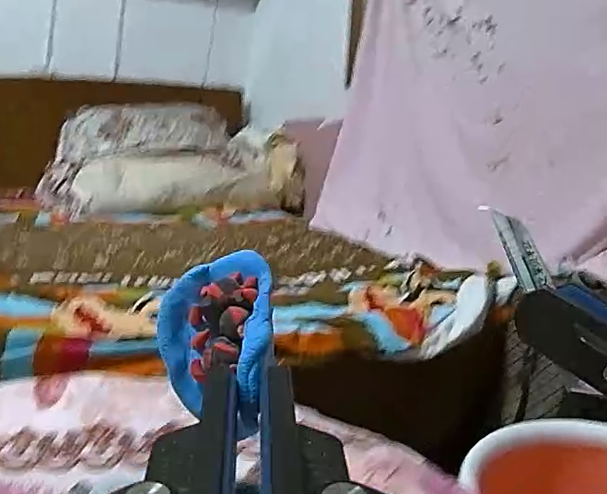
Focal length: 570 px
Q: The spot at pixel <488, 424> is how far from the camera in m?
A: 1.02
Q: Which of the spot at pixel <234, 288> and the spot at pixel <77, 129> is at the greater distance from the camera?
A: spot at pixel <77, 129>
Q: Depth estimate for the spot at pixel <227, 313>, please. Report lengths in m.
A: 0.14
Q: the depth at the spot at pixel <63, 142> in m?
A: 2.15
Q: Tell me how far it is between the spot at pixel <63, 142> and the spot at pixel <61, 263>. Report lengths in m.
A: 1.10
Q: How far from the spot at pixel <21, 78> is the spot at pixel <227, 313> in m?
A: 2.54
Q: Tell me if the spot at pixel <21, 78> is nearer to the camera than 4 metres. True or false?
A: true
